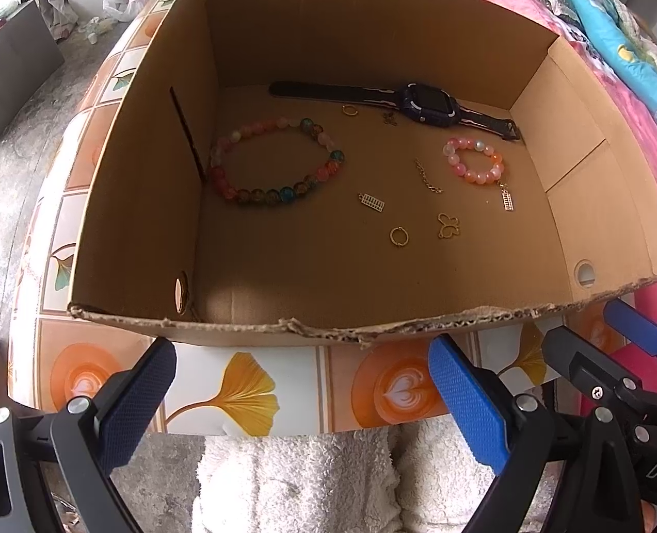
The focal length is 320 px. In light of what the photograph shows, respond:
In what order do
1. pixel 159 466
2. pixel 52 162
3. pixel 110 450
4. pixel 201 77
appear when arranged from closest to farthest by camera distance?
pixel 110 450 < pixel 201 77 < pixel 52 162 < pixel 159 466

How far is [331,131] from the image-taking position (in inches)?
8.86

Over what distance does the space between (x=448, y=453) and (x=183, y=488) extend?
23.62 inches

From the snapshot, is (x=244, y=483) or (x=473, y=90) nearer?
(x=244, y=483)

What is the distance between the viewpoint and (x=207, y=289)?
0.180 m

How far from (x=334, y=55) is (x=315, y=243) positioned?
15.6 centimetres

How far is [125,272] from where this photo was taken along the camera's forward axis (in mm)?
91

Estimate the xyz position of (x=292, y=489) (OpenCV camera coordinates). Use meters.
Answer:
(-0.020, 0.146, 0.168)

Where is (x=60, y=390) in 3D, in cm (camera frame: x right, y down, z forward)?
(-17.5, 8.6, 14.1)

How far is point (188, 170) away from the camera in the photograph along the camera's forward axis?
16.2 cm

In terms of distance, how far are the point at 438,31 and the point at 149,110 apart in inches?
8.74

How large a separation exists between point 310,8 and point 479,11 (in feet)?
0.437

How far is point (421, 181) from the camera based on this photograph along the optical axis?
222mm

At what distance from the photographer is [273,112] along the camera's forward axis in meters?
0.224

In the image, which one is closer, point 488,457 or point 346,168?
point 488,457

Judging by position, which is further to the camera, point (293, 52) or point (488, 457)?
point (293, 52)

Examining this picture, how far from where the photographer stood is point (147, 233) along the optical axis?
11.1cm

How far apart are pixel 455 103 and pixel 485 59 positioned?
55 millimetres

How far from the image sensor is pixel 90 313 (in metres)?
0.062

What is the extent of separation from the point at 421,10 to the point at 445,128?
105 millimetres

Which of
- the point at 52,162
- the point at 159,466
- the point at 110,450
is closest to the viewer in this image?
the point at 110,450

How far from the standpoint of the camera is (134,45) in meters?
0.241

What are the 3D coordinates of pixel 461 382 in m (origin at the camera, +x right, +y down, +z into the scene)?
(0.042, 0.036, 0.088)
